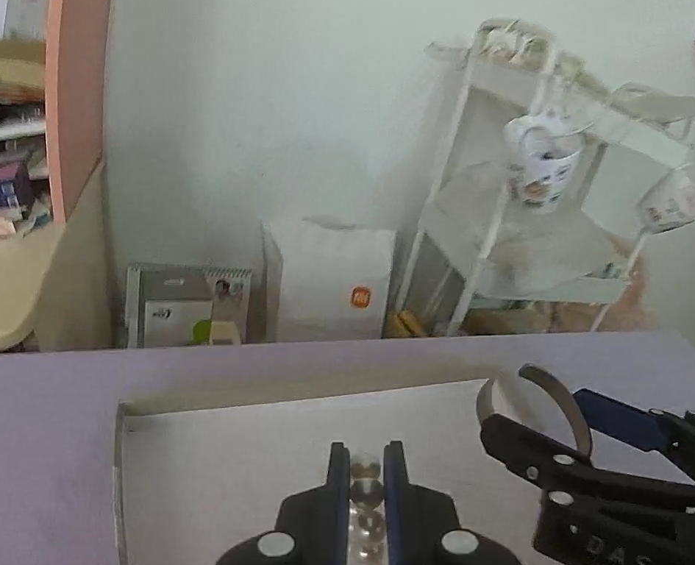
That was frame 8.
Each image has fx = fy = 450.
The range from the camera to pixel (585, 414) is 20.1 cm.
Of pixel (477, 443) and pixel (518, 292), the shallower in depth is pixel (477, 443).
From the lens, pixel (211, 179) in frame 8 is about 74.5 cm away.
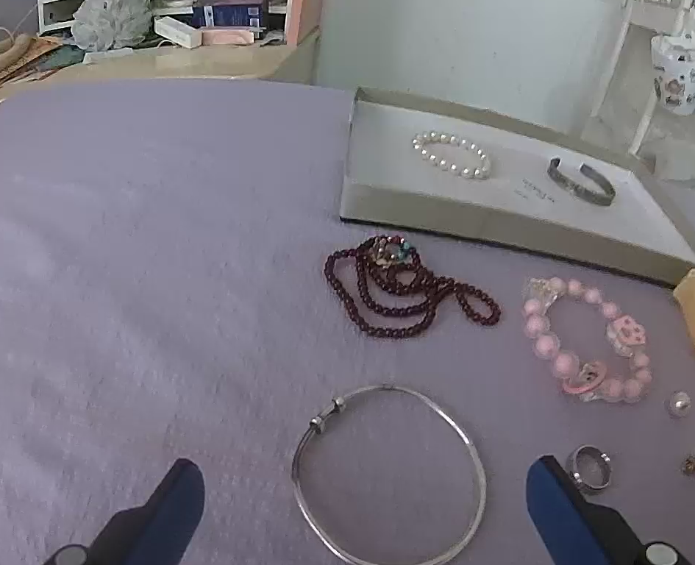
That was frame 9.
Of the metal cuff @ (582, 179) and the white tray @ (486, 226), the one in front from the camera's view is the white tray.
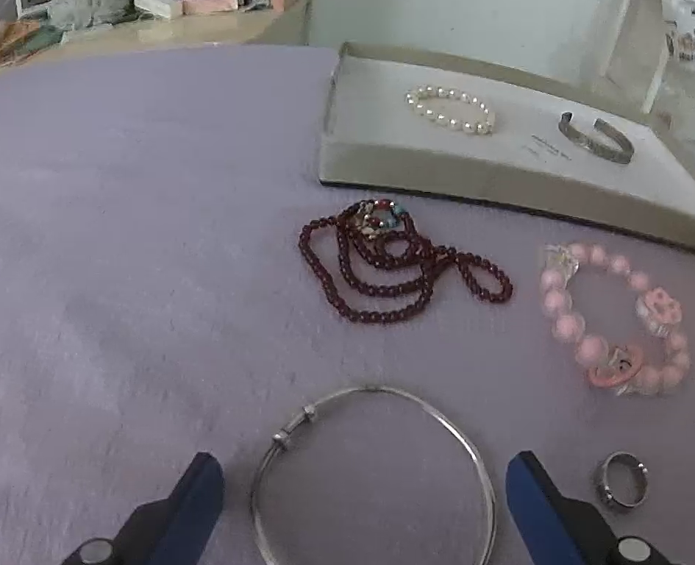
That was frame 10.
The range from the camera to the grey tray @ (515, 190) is 20.9 cm.
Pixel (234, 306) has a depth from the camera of 15.9 cm.
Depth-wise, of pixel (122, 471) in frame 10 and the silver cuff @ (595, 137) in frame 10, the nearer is pixel (122, 471) in frame 10.
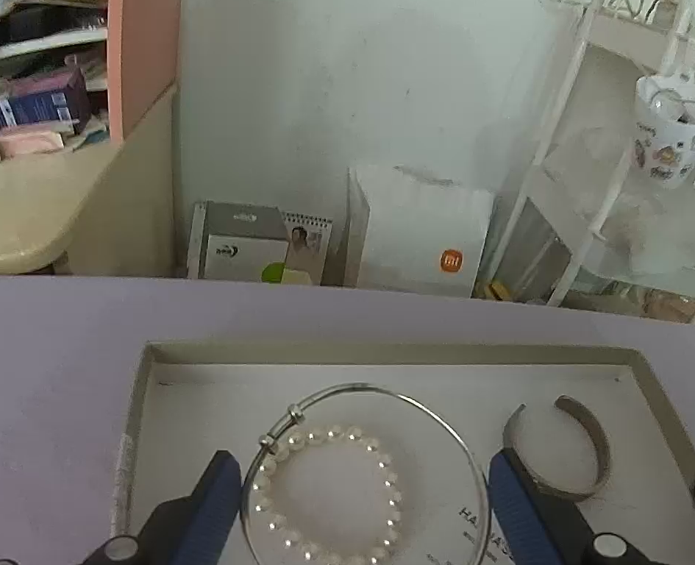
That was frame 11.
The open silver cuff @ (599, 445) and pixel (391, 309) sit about 14.9 cm from each other.
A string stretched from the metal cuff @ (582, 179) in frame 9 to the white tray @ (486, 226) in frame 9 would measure 19.5 cm.
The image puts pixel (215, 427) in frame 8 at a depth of 27.3 cm.
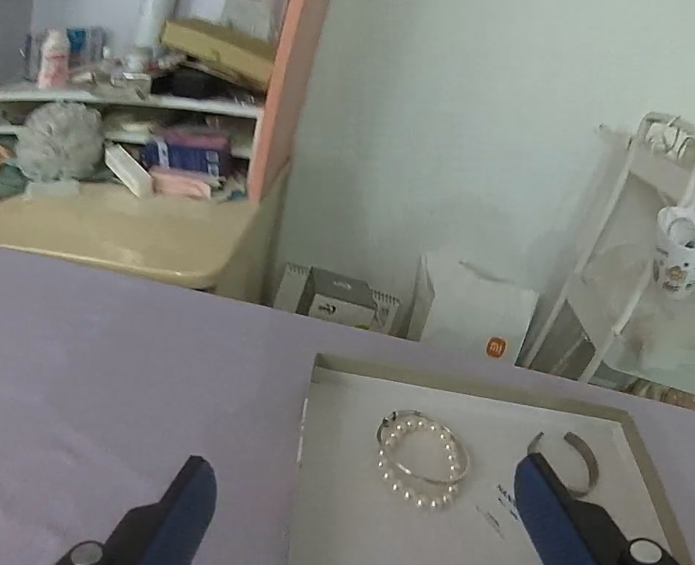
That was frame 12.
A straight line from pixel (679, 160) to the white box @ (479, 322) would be 48.5 cm long.
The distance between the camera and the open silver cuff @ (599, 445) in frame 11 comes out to 21.3 cm.
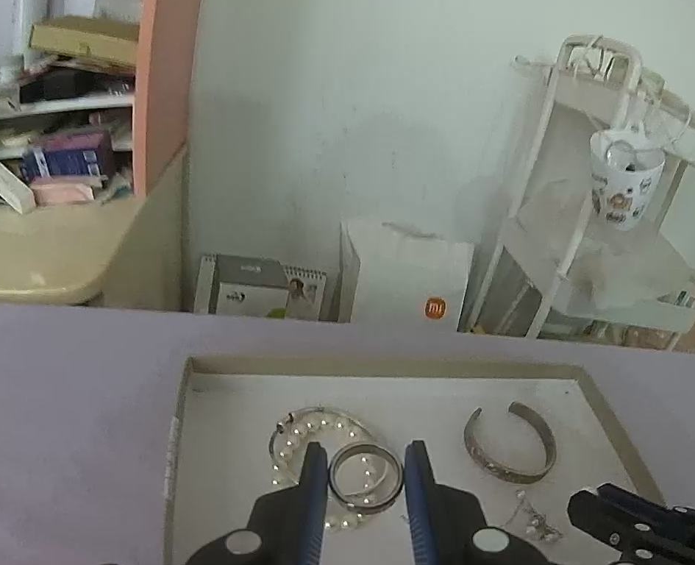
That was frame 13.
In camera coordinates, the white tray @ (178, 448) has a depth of 21.5 cm.
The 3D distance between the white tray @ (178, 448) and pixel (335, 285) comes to 68.6 cm.
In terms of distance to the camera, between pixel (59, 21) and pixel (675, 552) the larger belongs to pixel (59, 21).
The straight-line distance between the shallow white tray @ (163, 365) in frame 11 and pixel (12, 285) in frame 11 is 14.1 cm.
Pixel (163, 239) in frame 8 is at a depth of 78.0 cm.
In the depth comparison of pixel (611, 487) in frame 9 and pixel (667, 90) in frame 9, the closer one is pixel (611, 487) in frame 9.
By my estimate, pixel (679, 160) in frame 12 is 53.8 cm from the camera.
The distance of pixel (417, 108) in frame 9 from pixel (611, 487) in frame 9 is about 34.3 cm.
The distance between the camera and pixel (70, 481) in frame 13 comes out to 19.4 cm.
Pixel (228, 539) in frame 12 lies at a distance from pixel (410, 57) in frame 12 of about 73.1 cm.
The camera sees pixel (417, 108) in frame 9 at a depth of 38.8 cm.
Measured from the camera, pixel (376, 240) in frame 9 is 24.2 cm away.
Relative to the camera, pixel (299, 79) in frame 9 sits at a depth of 71.1 cm.
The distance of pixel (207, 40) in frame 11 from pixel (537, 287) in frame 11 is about 67.2 cm.
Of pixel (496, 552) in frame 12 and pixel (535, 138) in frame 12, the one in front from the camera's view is pixel (496, 552) in frame 12.
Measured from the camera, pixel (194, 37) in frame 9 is 57.4 cm away.
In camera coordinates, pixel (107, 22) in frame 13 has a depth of 49.8 cm.
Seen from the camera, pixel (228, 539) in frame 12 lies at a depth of 20.9 cm.
